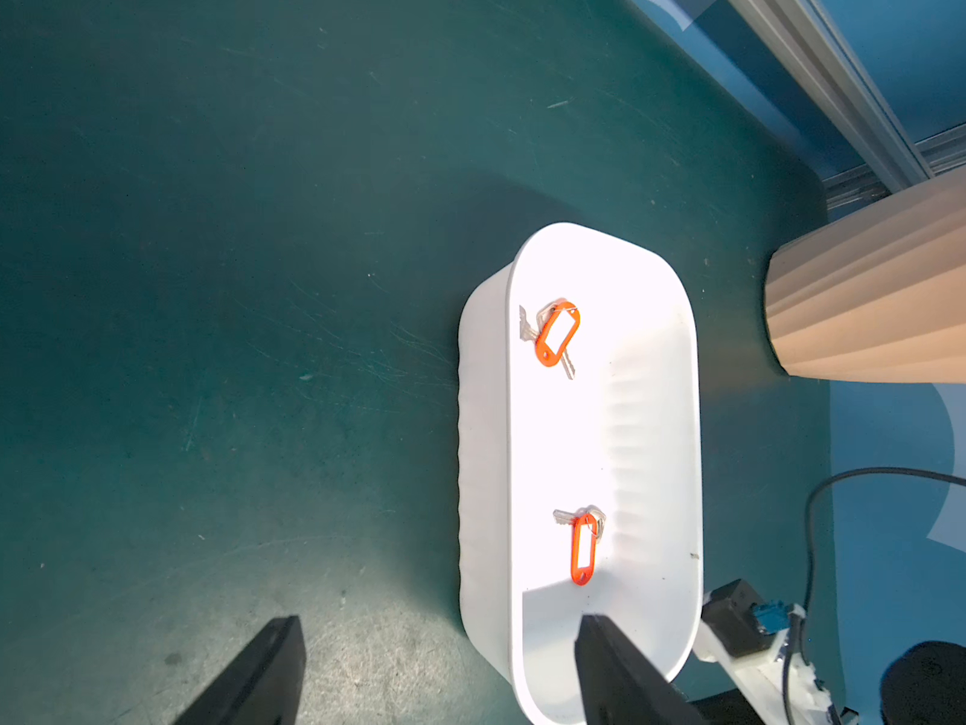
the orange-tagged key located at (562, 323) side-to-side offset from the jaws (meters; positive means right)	0.084
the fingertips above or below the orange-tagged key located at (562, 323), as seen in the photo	below
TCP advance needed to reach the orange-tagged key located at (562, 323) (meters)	0.204
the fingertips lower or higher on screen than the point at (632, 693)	higher
